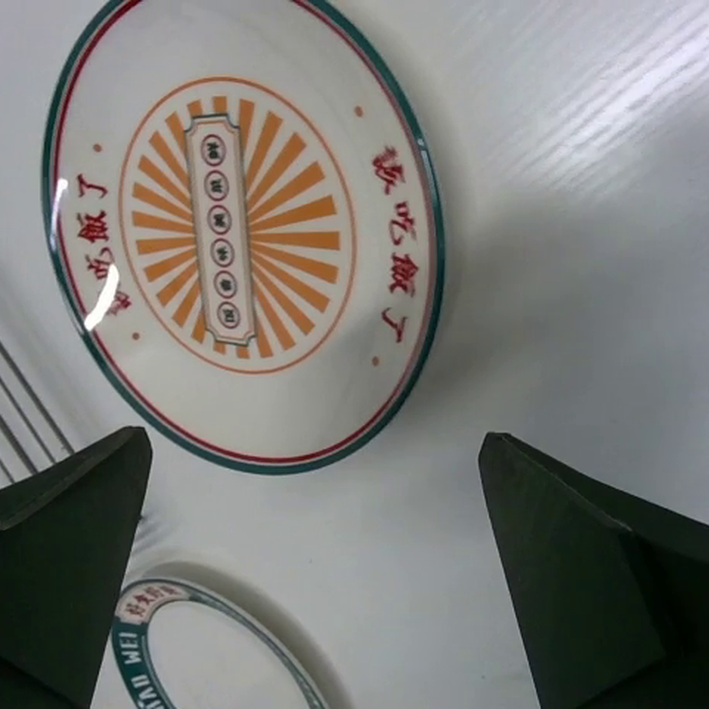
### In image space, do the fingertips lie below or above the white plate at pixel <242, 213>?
below

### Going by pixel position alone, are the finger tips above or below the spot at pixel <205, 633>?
above

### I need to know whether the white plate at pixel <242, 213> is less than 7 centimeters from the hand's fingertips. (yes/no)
no

